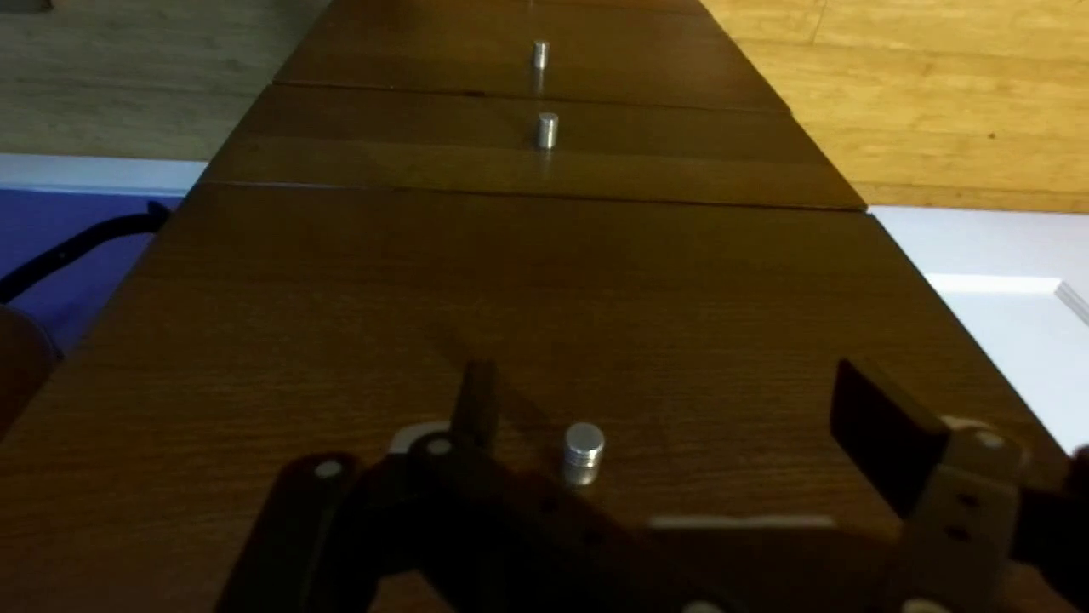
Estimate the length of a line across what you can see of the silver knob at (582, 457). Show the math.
Physical size ≈ 2.0 cm
Opposite edges: (580, 488), (585, 423)
Apparent size = √((585 − 580)² + (488 − 423)²) = 65 px
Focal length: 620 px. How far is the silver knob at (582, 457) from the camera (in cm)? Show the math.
Distance = focal length × physical size ÷ apparent size = 620 × 2.0 ÷ 65 = 19.1 cm
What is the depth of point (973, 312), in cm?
101.5
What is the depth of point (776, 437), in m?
0.214
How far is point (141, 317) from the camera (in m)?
0.232
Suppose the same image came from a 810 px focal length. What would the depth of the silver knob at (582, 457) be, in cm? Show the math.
Distance = focal length × physical size ÷ apparent size = 810 × 2.0 ÷ 65 = 24.9 cm
